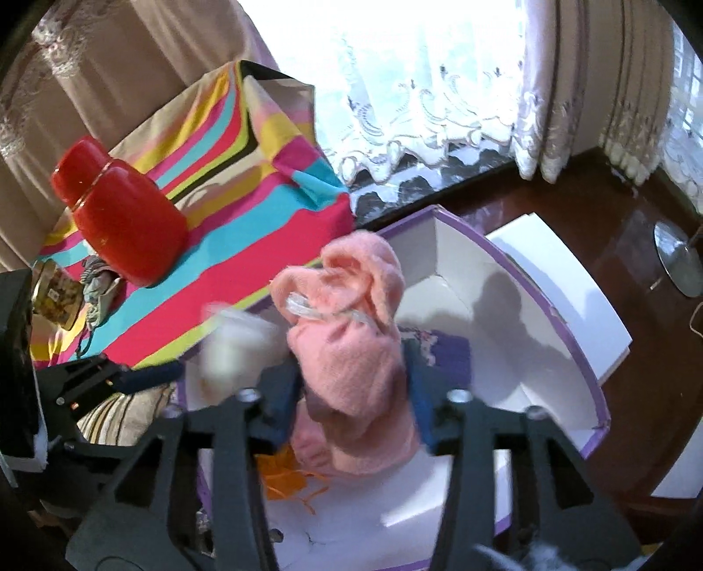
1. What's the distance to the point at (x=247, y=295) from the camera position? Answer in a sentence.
From where the picture was taken, the point at (x=247, y=295) is about 9.6 in away.
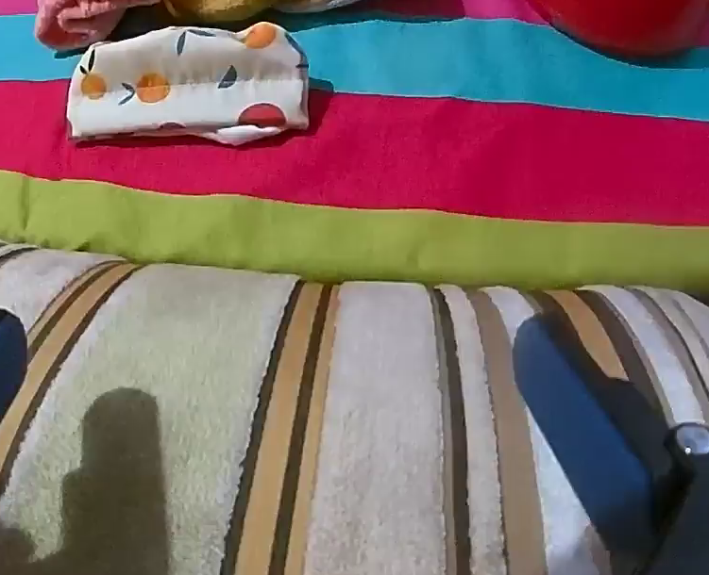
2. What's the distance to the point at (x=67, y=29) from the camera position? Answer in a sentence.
From where the picture was taken, the point at (x=67, y=29) is about 10.3 in away.
